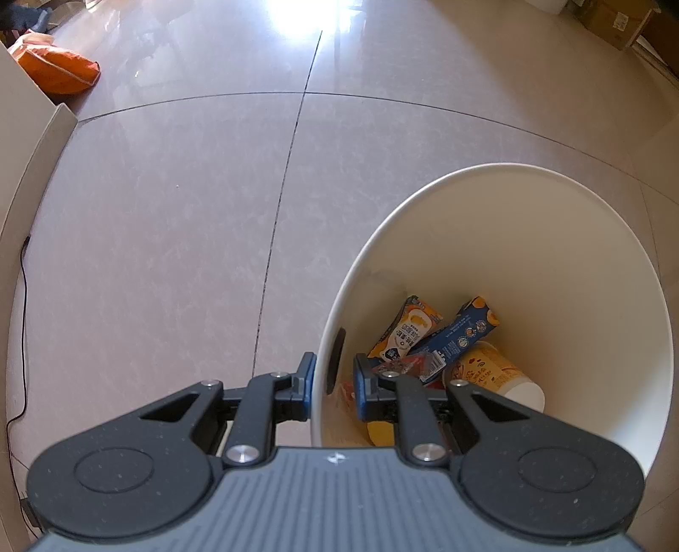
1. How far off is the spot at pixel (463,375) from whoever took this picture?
About 31.0 cm.
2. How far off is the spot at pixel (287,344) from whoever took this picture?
About 37.7 cm.
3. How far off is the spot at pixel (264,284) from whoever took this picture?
About 39.3 cm.
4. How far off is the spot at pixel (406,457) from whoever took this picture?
About 6.5 cm.
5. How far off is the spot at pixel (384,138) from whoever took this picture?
About 43.5 cm.
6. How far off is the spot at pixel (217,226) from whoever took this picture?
About 41.0 cm.
